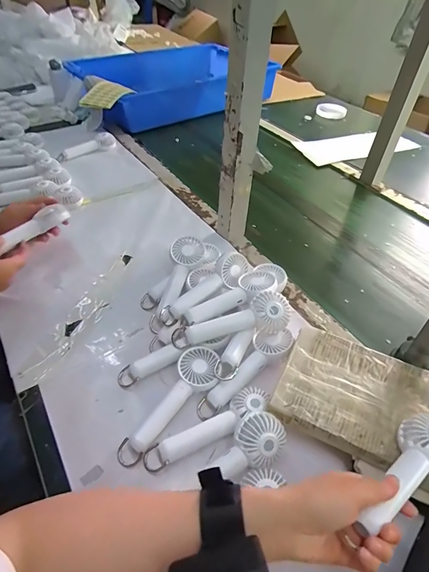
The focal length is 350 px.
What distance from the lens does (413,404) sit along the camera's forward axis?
1.315 ft

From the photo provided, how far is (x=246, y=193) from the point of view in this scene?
621mm

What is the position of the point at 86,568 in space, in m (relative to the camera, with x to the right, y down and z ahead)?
(-0.103, 0.227, 0.285)

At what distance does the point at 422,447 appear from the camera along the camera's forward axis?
0.341m

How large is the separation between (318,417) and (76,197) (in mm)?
628

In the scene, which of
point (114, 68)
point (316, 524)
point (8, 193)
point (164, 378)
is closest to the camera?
point (316, 524)

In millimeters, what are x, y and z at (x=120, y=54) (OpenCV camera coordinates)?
(-357, -876, 1343)

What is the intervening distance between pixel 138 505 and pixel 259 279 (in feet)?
1.083

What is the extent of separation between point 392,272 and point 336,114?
2.608ft

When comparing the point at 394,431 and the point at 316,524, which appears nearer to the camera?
the point at 316,524

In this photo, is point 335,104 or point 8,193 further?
point 335,104

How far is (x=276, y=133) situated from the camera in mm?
1050

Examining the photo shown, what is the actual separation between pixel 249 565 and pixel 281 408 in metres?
0.171

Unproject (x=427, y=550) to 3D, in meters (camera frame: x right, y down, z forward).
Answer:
(0.187, 0.233, 0.312)

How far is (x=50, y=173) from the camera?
795 mm

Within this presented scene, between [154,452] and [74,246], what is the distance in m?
0.403

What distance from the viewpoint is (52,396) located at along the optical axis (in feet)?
1.472

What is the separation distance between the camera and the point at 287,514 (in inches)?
11.22

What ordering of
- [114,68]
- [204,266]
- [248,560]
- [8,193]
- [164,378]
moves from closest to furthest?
[248,560]
[164,378]
[204,266]
[8,193]
[114,68]

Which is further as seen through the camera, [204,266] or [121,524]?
[204,266]

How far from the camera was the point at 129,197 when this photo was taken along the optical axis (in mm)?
790

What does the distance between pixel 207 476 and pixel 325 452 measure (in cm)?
16.2

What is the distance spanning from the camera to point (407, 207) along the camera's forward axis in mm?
821
